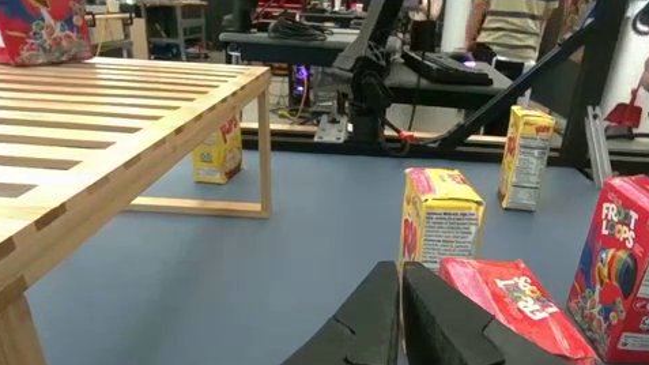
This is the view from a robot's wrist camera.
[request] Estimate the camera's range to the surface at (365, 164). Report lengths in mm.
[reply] 708mm
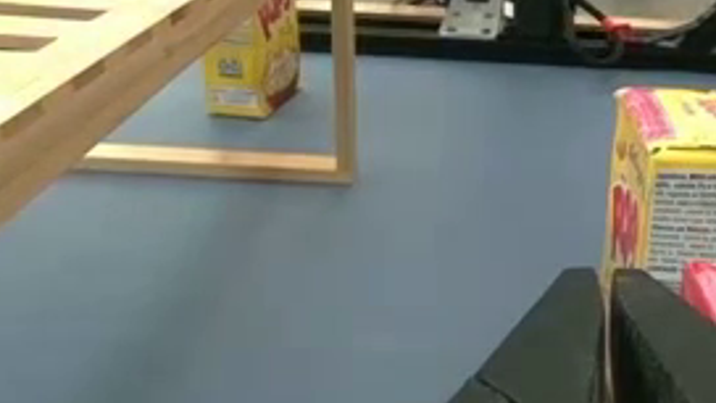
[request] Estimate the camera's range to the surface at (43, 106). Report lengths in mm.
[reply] 186mm
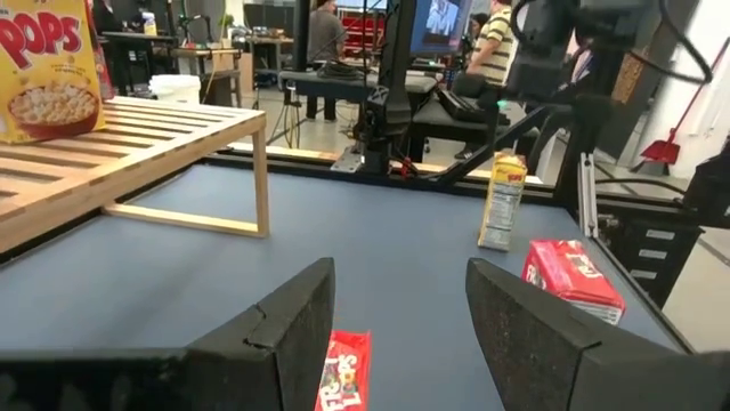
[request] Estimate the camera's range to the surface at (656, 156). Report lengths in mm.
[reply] 3663mm
